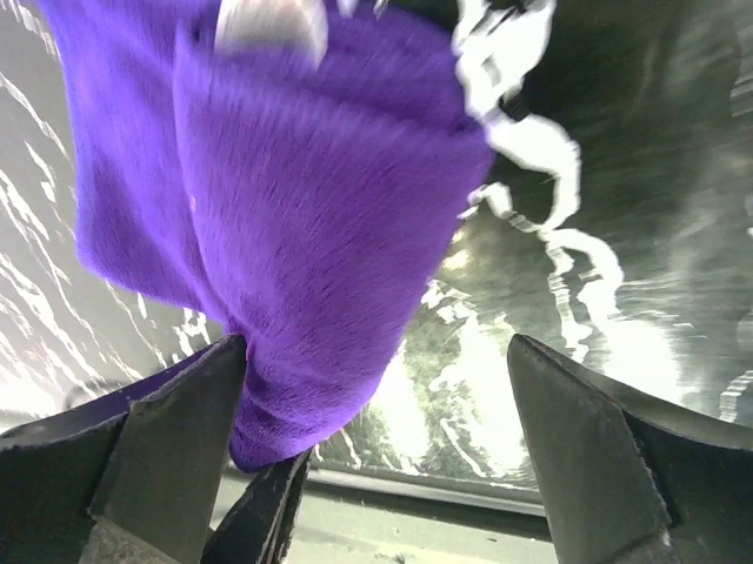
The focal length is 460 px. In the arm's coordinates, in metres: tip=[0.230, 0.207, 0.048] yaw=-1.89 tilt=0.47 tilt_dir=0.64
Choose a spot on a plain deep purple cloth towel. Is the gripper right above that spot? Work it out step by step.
Plain deep purple cloth towel: pixel (275, 194)
Going straight down, the gripper lands at: (375, 346)
Offset right in the image ≈ -0.018 m
Offset up in the image ≈ 0.056 m
Image right, in the arm's axes = (cos(yaw), sin(yaw)) = (cos(-1.89), sin(-1.89)) = (-0.314, -0.949)
Image up, in the arm's axes = (-sin(yaw), cos(yaw)) = (0.949, -0.314)
Move = offset right × image right + offset up × image up = -0.018 × (-0.314, -0.949) + 0.056 × (0.949, -0.314) = (0.059, -0.001) m
New position = tip + move = (0.230, 0.207) + (0.059, -0.001) = (0.289, 0.206) m
Length of the move = √(0.059² + (-0.001)²) = 0.059 m
Lined up (within 0.02 m)? 0.059 ≥ 0.02, so no
